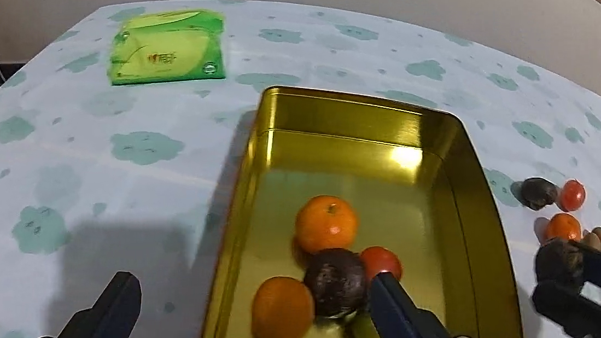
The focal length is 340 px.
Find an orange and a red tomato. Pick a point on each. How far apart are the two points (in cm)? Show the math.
Orange: at (327, 222), depth: about 20.3 cm
Red tomato: at (379, 259), depth: about 19.0 cm
Gap in the image plane: about 3.7 cm
Depth gap = 20.3 - 19.0 = 1.3 cm
Straight-line distance = sqrt(gap in the image plane^2 + depth gap^2) = sqrt(3.7^2 + 1.3^2) = 3.9 cm
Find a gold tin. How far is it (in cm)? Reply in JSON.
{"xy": [407, 165], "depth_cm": 27.8}
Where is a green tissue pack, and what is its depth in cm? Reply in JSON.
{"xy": [169, 45], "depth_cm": 32.8}
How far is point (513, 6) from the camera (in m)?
0.688
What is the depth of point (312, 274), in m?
0.189
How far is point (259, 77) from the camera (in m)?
0.366
